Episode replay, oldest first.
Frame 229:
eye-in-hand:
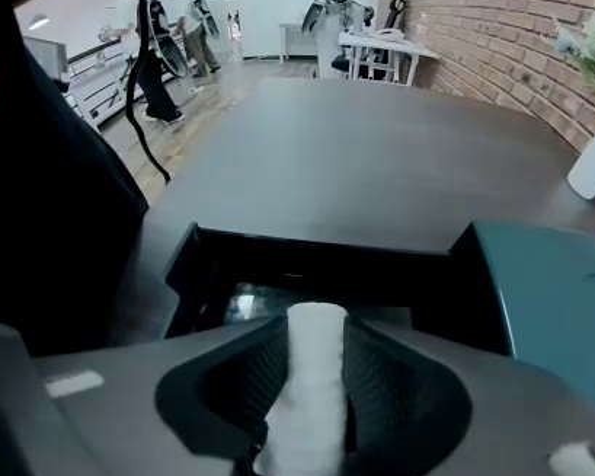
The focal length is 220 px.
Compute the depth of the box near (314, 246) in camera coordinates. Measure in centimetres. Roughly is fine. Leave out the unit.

14

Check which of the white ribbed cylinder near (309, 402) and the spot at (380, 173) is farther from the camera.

spot at (380, 173)

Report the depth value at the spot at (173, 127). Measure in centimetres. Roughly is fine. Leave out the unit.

204

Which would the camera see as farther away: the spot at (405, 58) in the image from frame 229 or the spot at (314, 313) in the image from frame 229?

spot at (405, 58) in the image from frame 229

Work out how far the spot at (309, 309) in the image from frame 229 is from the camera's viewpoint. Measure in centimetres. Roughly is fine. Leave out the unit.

11

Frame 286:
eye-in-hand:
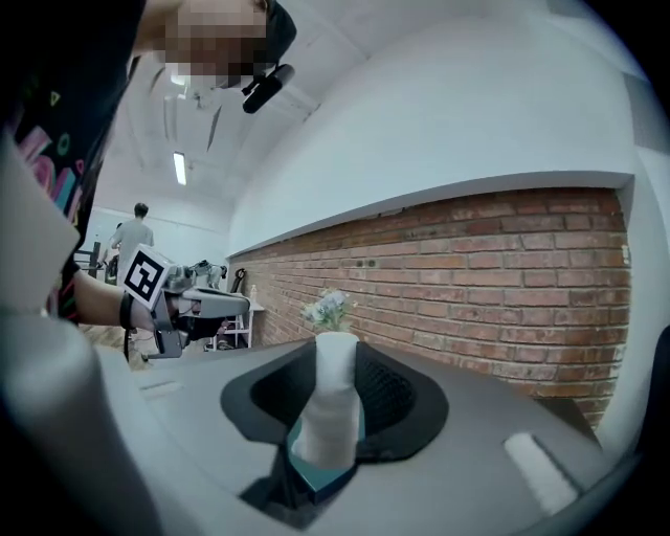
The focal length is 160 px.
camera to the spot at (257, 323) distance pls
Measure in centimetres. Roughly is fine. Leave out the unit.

178

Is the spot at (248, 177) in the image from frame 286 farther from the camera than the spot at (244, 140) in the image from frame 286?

yep

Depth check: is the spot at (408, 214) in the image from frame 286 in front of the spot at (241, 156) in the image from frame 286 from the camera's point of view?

yep

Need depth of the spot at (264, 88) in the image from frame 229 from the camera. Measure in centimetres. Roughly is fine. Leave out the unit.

44

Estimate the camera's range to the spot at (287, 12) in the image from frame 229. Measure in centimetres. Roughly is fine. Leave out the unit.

295

